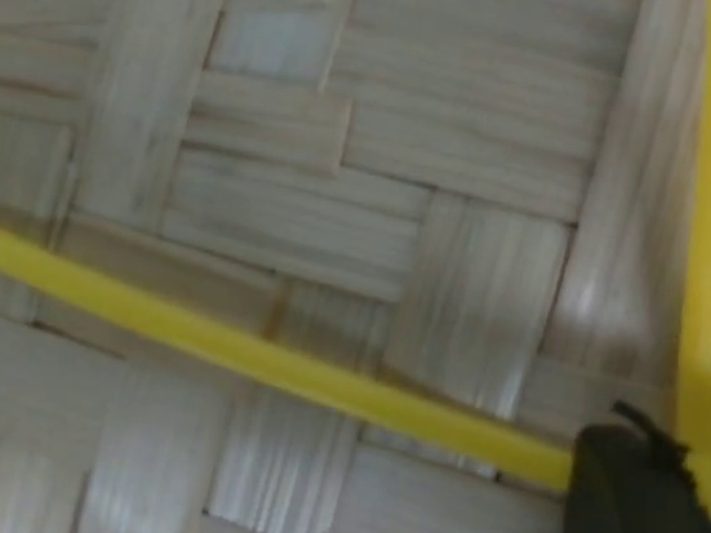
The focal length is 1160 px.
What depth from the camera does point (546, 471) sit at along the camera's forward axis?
0.14 m

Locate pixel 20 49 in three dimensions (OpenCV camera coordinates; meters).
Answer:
(-0.042, -0.027, 0.144)

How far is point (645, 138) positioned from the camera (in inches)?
5.41

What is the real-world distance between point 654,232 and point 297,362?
0.144 ft

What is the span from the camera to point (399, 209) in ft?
0.46

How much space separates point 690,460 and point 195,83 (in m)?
0.07

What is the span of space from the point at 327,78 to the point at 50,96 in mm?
35

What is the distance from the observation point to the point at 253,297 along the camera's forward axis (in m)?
0.14

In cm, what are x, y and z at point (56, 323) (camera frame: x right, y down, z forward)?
(-3.7, 0.7, 14.4)

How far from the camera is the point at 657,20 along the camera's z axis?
137mm

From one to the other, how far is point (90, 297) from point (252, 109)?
30 millimetres

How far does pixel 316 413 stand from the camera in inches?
5.54

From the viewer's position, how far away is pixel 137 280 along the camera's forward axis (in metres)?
0.14

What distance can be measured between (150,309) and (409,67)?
1.69 inches

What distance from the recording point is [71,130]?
0.14m

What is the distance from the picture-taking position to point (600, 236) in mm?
138

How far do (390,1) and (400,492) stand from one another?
5.9cm

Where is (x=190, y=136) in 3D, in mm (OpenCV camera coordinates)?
(-20, -16, 140)
